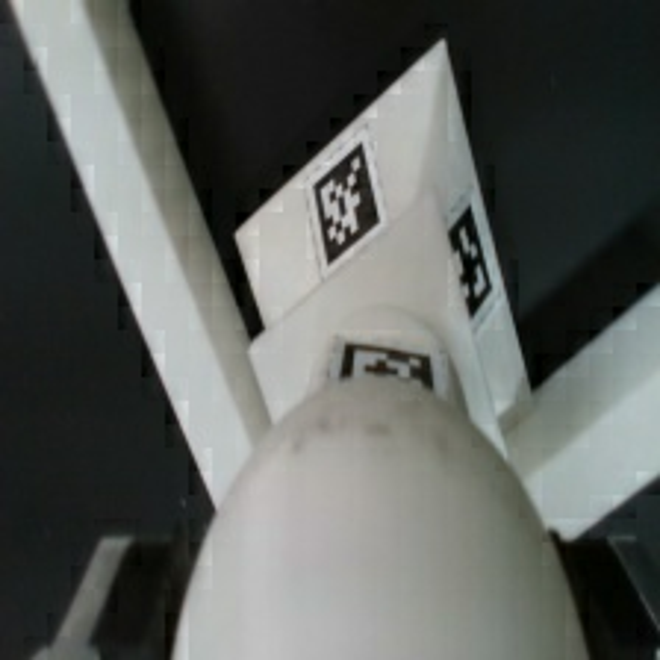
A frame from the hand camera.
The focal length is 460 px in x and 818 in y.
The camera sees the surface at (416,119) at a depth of 161 mm.
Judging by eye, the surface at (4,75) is 186 mm from the camera.
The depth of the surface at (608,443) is 156 mm.
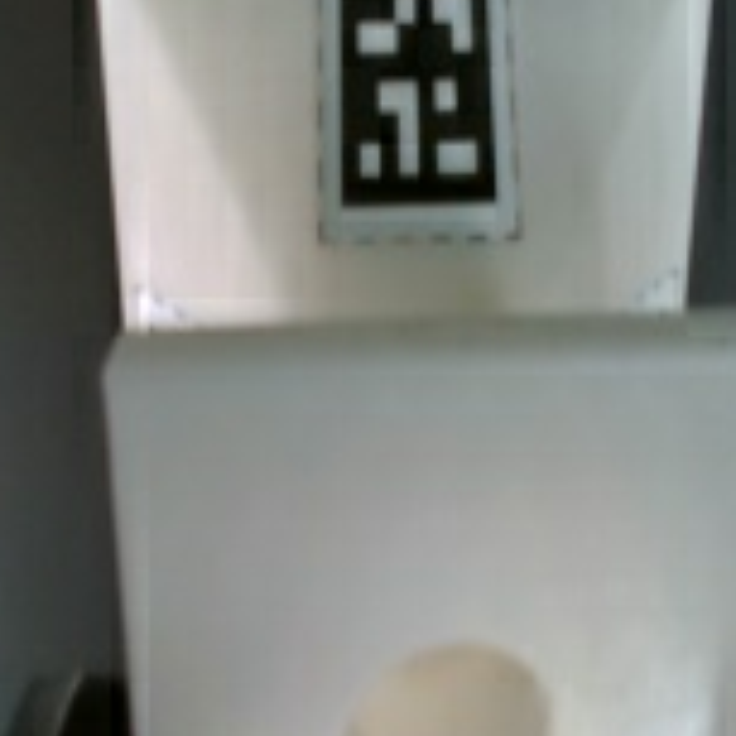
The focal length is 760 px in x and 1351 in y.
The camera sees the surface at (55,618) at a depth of 140 mm.
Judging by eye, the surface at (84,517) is 136 mm from the camera.
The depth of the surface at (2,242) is 124 mm.
